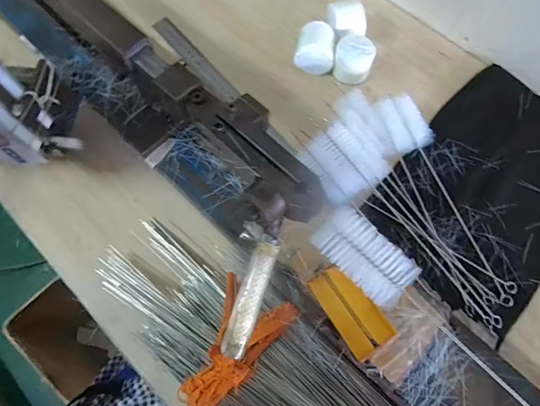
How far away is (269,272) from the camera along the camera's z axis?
0.266 meters

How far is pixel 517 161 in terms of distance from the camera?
44.9cm

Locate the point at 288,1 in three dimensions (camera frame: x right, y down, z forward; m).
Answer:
(0.029, -0.317, 0.564)

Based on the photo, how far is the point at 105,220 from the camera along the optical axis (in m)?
0.436

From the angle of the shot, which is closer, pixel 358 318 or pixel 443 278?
pixel 358 318

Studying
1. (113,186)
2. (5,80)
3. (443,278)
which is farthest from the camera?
(113,186)

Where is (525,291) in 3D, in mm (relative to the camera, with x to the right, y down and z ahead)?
(281, 97, 393)

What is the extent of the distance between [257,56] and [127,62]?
0.249m

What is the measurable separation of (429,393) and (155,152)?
1.219 feet

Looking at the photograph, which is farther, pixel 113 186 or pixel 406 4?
pixel 406 4

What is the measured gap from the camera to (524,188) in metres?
0.437

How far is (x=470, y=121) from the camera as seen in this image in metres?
0.472

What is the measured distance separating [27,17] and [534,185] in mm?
702

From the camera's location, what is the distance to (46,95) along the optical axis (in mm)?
360

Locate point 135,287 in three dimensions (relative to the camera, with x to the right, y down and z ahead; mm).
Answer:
(-143, 90, 379)

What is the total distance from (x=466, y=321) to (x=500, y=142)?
237mm

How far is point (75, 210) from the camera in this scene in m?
0.439

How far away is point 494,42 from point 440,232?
29.4cm

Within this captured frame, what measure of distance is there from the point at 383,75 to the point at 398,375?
0.384 meters

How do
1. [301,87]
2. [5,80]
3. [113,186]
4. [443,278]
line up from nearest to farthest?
[5,80], [443,278], [113,186], [301,87]

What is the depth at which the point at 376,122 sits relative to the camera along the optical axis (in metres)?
0.438

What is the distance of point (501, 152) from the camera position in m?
0.454
